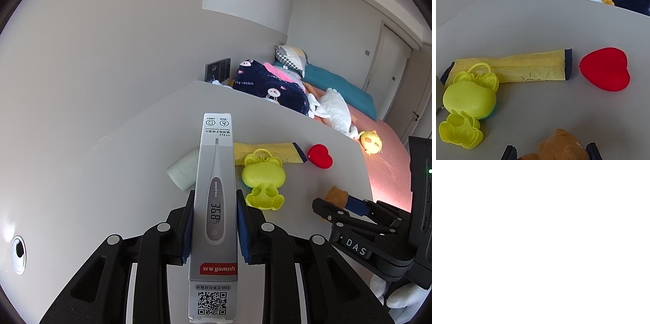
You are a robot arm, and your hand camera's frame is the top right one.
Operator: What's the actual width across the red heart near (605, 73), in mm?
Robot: Probably around 43 millimetres.
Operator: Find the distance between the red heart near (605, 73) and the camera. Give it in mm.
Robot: About 162 millimetres.
